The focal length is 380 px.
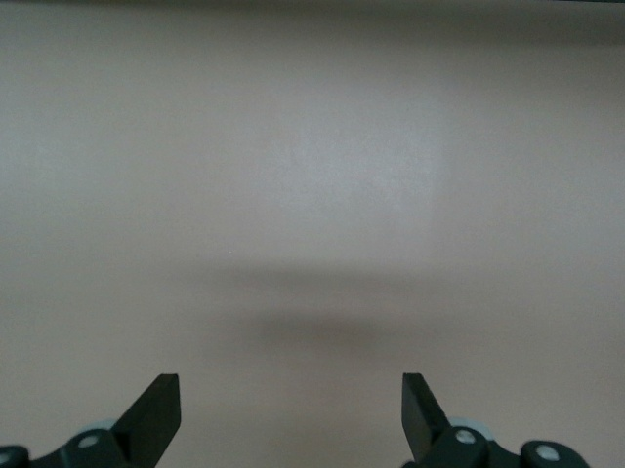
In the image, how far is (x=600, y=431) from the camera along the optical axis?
0.52 m

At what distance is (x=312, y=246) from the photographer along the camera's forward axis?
0.52m

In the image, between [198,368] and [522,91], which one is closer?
[522,91]

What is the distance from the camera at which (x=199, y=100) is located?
1.694 ft

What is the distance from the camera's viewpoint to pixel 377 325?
525 millimetres

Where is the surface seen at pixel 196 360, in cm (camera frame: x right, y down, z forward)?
(-17.1, 17.6, 54.2)

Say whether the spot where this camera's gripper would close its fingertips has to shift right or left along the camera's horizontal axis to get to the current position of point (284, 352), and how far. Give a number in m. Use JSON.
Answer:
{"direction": "left", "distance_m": 0.033}

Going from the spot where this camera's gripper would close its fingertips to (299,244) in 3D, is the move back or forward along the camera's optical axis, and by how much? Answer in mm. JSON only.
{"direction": "forward", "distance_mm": 359}

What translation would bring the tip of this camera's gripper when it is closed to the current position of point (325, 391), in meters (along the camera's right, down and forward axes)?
(0.025, 0.156, 0.371)

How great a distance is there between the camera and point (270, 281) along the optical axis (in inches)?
20.81

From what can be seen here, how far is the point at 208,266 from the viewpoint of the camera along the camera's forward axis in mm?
532

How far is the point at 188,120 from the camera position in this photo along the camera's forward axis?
1.703 feet

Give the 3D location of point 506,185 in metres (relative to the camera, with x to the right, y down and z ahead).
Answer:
(0.255, -0.070, 0.503)

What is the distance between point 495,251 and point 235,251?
13.98 inches

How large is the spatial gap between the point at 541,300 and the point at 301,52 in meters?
0.47

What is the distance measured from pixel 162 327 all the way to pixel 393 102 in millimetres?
448

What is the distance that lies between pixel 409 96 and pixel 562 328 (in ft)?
1.24

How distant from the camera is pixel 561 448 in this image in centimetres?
9.4

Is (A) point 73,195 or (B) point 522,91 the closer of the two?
(B) point 522,91

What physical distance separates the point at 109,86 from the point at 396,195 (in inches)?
16.70

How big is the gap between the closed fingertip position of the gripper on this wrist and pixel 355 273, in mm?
364

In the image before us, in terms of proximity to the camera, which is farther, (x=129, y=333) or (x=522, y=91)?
(x=129, y=333)

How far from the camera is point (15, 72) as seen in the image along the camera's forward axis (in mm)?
526

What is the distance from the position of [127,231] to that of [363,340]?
368mm

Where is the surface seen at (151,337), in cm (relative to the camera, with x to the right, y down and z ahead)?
(-23.6, 14.4, 54.3)
